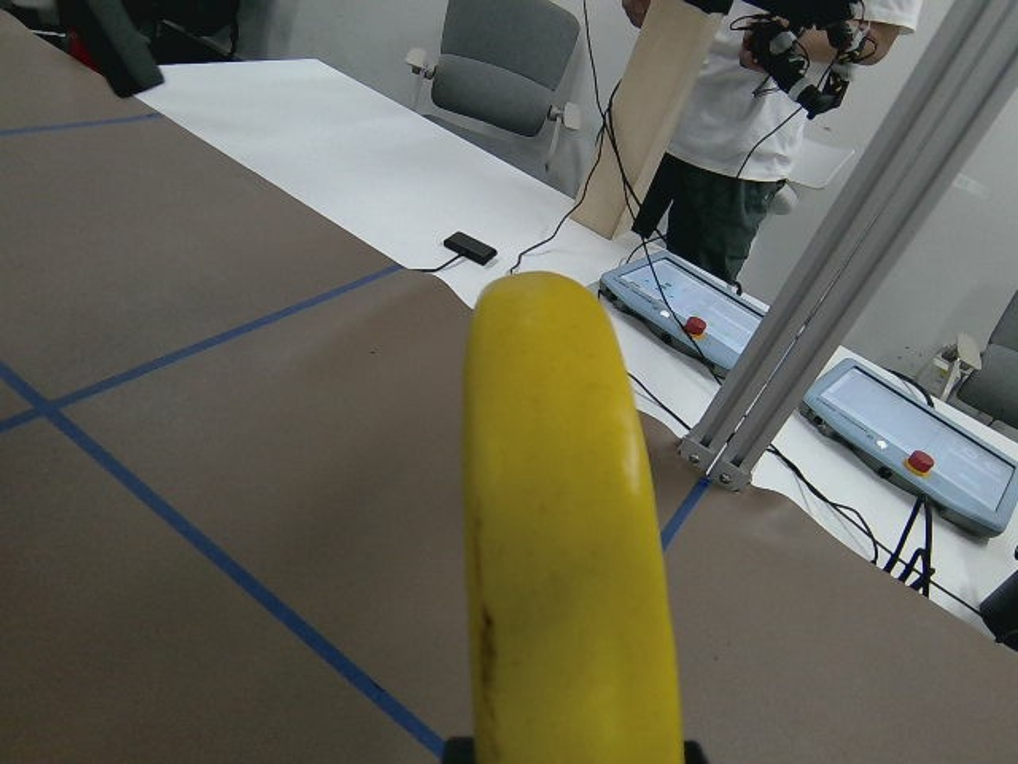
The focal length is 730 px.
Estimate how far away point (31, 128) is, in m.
0.806
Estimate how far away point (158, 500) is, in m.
0.484
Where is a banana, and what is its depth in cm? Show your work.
Pixel: (575, 675)
Edge pixels: (465, 525), (655, 516)
Apparent span = √((655 - 465)² + (525 - 516)²) = 190 px
Actual span ≈ 3.4 cm
Distance = focal length × actual span / apparent span = 730 × 3.4 / 190 = 13.1 cm
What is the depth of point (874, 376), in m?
1.144
